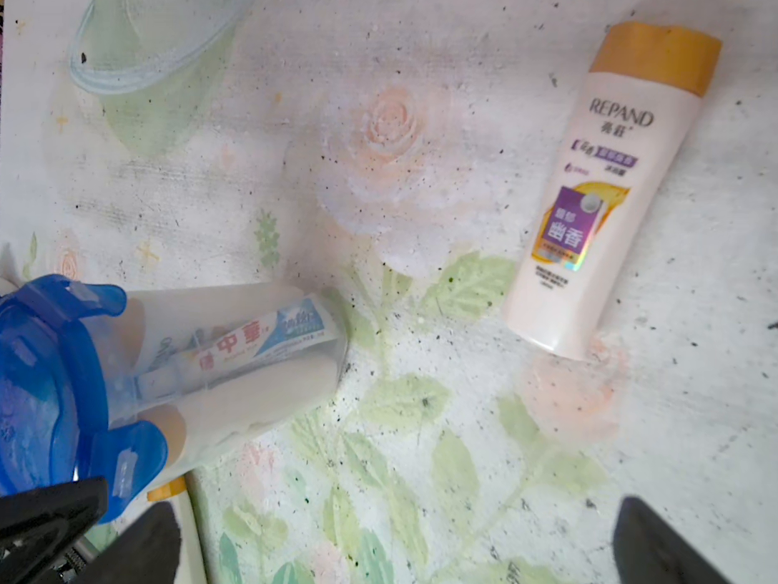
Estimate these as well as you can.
### How far is the orange-capped bottle near (611,192) displaced sideways from the gripper fingers in cm?
Right by 7.9 centimeters

### Would the hand remain short of the orange-capped bottle near (611,192) following a 22 centimeters forward move along its axis?
No

### In camera terms, does the TCP go up or down to point at the orange-capped bottle near (611,192)?
Up

